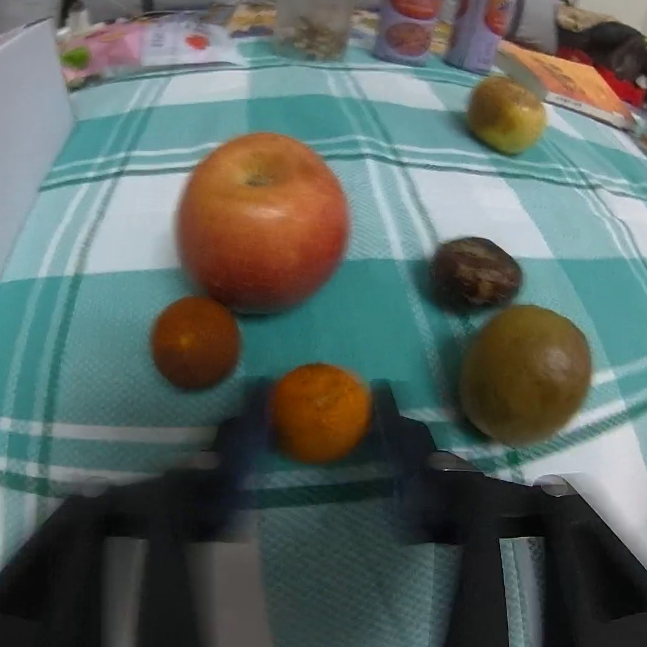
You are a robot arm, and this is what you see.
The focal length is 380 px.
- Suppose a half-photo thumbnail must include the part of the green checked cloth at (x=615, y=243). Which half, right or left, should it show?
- Right
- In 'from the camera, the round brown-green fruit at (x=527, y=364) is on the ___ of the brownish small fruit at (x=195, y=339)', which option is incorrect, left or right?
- Left
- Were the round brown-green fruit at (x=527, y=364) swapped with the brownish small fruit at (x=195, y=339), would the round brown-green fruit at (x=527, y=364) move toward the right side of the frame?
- No
